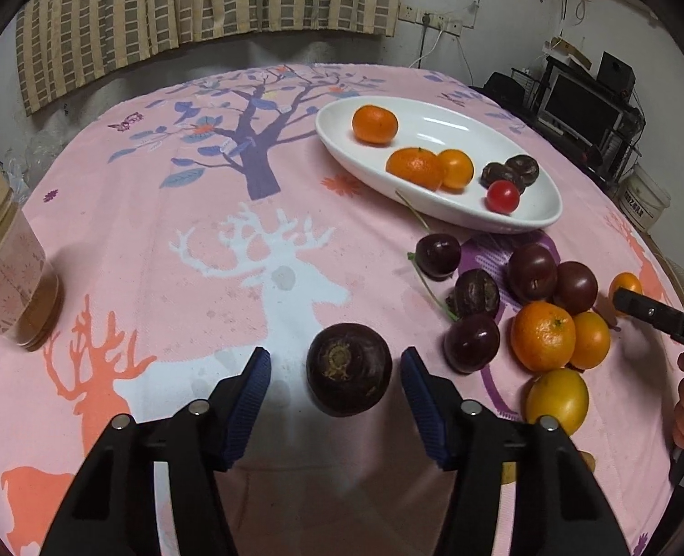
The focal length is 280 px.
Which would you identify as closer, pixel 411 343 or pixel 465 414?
pixel 465 414

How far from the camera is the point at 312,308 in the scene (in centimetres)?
14.7

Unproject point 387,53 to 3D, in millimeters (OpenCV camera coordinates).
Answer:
(196, -940, 881)

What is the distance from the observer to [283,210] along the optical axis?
0.621 feet

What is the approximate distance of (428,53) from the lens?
2.950ft

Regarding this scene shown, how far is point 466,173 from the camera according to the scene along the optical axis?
20.1 cm

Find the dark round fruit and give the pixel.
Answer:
[348, 369]

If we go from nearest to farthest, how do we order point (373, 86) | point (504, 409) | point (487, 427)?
point (487, 427) → point (504, 409) → point (373, 86)

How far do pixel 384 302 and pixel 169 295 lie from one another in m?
0.123

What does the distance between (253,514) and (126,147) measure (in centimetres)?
39.0

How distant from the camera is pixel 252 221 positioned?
18.1cm

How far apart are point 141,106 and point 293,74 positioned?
302mm

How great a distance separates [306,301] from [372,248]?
0.181 feet

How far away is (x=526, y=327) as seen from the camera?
0.125 meters

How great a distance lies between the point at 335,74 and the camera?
468 millimetres

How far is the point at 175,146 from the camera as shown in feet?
0.806

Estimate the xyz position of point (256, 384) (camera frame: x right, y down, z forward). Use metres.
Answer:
(-0.031, 0.039, 0.094)
